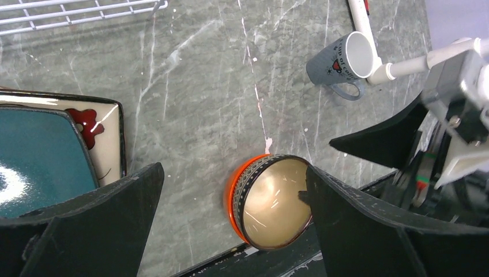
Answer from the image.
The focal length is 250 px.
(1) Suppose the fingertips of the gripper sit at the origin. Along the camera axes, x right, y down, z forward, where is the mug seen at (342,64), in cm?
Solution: [14.6, -12.5, 20.4]
